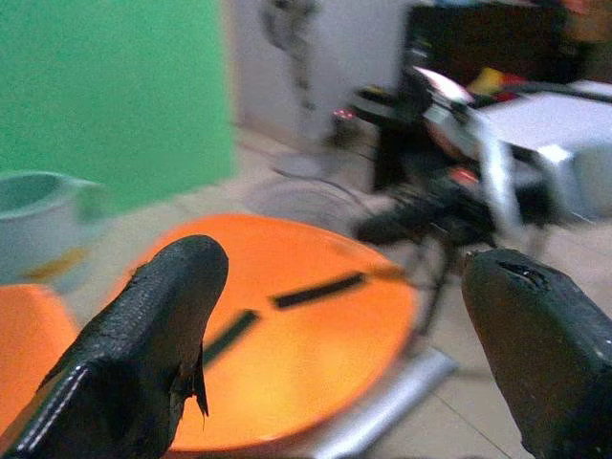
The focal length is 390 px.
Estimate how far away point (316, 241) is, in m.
0.367
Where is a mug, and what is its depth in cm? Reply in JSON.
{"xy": [54, 212], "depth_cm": 29.3}
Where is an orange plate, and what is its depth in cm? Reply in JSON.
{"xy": [311, 356], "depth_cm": 27.1}
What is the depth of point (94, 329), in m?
0.063
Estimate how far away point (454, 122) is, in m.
0.277
